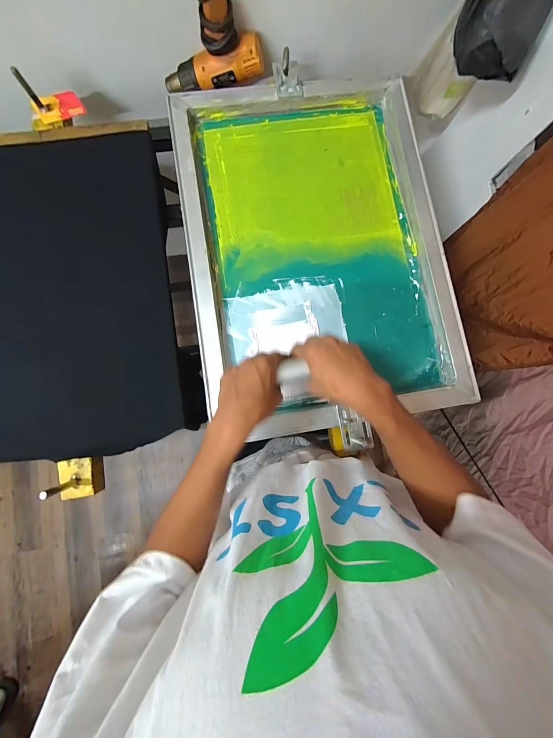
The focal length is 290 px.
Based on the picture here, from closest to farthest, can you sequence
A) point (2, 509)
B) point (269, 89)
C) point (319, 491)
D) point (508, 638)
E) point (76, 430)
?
point (508, 638) → point (319, 491) → point (76, 430) → point (269, 89) → point (2, 509)

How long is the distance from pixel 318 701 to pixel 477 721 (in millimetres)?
73

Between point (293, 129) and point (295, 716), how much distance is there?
794 millimetres

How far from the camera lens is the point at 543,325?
56.5 centimetres

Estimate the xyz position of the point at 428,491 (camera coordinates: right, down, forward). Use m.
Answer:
(0.176, 0.141, 0.339)

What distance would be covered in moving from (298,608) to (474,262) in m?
0.836

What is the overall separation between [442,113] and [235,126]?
1.789 ft

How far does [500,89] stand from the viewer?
626 mm

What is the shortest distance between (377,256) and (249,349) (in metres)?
0.306

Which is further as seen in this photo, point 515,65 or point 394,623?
point 515,65

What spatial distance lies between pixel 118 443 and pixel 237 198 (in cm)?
51.9

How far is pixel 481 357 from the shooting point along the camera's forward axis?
2.276 ft

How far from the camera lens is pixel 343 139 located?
0.595 meters

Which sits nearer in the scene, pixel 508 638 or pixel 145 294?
pixel 508 638

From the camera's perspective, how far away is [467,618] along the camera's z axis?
17.6 cm

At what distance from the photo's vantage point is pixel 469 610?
18.1 centimetres

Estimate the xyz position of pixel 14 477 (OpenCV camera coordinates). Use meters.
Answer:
(-1.120, 0.465, 1.255)

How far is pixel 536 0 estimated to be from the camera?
47.9 centimetres

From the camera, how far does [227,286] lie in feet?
1.781

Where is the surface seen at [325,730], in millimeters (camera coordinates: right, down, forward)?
(23, 168, 137)

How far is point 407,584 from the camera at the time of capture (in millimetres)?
196

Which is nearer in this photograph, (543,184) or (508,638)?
(508,638)

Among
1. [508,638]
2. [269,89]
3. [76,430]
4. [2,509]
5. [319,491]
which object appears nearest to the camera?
[508,638]
